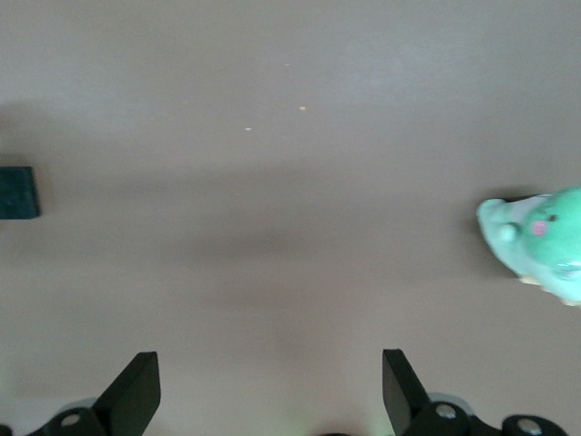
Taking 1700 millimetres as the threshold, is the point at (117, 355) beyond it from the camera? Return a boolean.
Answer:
false
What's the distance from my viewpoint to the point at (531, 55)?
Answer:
About 48 centimetres from the camera.
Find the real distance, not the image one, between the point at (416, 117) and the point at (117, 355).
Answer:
I'd say 64 centimetres.
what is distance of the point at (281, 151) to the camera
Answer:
The point at (281, 151) sits about 55 centimetres away.
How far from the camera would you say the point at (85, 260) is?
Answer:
64 centimetres or so.
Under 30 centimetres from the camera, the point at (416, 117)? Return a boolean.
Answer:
false
